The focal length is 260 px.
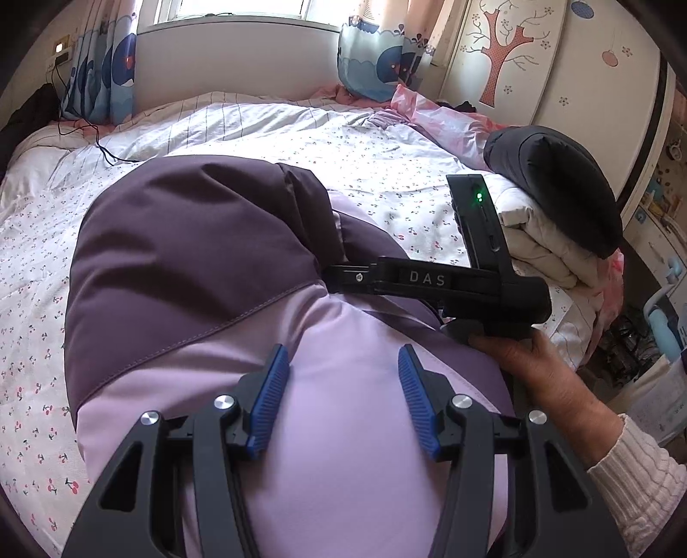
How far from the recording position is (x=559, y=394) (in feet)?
0.361

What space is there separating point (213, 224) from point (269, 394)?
0.096 metres

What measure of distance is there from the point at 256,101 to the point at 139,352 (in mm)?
1020

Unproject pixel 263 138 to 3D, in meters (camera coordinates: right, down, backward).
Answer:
(-0.215, -0.395, -0.603)

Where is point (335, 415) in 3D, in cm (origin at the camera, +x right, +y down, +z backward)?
(-0.3, 4.9, -9.3)

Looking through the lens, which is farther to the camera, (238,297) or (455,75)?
(455,75)

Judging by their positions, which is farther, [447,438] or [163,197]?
[163,197]

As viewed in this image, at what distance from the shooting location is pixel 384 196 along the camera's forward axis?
1.533 ft

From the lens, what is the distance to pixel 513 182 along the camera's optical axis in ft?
1.281

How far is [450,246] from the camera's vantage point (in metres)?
0.384

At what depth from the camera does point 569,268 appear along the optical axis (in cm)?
32.8

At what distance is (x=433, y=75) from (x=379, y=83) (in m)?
0.508

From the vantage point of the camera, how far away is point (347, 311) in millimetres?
141

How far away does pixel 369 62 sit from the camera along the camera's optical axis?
84.4 cm

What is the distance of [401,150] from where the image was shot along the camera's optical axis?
0.679 meters

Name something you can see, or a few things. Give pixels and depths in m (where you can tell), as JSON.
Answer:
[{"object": "white knit sleeve", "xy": [640, 477]}, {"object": "cherry-print bedsheet", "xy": [39, 301]}, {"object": "purple jacket", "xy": [206, 266], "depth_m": 0.120}]

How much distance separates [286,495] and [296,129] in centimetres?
79.3

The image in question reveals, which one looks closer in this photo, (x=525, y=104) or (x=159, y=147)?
(x=159, y=147)
